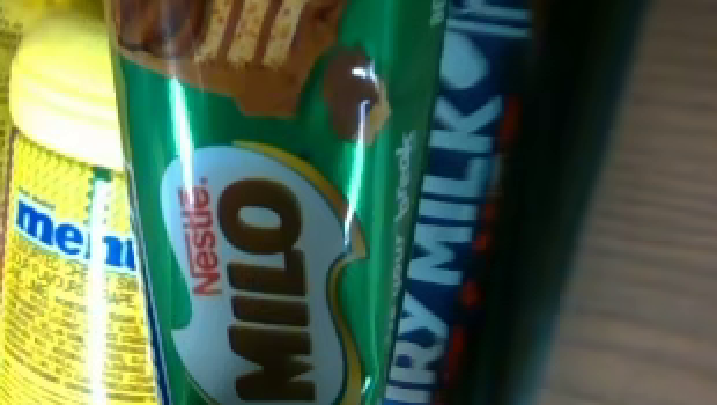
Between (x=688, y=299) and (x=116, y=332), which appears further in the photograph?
(x=688, y=299)

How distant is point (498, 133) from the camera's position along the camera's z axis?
11.9cm

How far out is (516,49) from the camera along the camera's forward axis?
0.117 meters

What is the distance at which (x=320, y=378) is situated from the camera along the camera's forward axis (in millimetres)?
66

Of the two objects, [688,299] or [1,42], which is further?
[688,299]

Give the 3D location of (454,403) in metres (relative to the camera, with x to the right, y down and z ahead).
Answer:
(0.017, 0.036, 0.138)

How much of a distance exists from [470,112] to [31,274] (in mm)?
82

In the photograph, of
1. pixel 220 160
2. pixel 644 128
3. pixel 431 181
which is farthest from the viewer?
pixel 644 128

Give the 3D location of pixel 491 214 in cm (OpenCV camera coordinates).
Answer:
(2.1, 0.2, 12.4)

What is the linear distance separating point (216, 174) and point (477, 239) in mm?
72

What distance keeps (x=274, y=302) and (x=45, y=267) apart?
8.1 cm

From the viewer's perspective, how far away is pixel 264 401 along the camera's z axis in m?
0.066

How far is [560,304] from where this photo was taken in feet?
0.641

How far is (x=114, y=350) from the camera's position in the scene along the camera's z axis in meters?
0.130

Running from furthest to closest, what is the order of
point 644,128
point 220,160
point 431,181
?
point 644,128
point 431,181
point 220,160

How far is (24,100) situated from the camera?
123mm

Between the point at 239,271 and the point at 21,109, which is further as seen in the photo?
the point at 21,109

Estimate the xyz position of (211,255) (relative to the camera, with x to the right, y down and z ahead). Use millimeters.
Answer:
(-12, 4, 61)

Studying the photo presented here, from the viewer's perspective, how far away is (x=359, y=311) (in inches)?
2.58

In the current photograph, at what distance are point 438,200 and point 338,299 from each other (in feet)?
0.193

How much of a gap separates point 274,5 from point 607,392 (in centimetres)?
17.2

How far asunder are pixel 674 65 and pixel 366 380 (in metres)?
0.138

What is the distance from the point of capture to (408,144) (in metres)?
0.065
